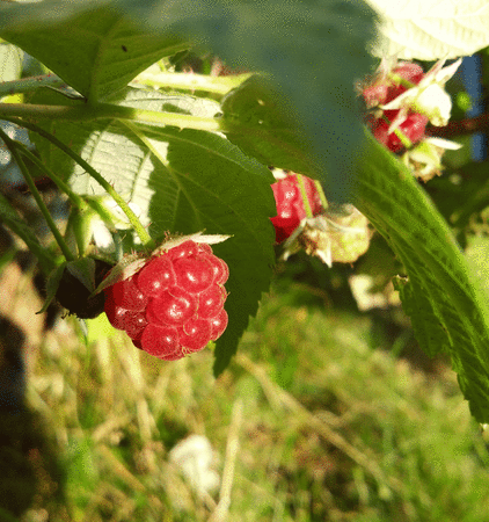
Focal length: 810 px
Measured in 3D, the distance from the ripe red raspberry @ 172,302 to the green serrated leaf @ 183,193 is 21 millimeters.
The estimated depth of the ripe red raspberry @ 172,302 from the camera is 119 millimeters.
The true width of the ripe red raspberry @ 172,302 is 18 millimeters.
